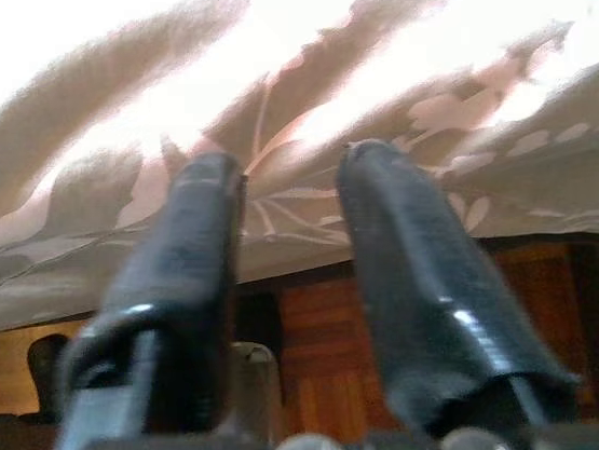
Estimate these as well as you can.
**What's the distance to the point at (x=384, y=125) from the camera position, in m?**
Somewhere near 0.138 metres.

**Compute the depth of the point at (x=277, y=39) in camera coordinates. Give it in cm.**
I'd estimate 12.2 centimetres.

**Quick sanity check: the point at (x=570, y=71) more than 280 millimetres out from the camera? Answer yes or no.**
no

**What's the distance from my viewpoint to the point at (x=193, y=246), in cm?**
It's roughly 6.3 centimetres from the lens.

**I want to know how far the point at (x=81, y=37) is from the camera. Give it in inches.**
Somewhere near 4.5 inches.

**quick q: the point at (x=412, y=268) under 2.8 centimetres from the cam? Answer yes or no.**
no

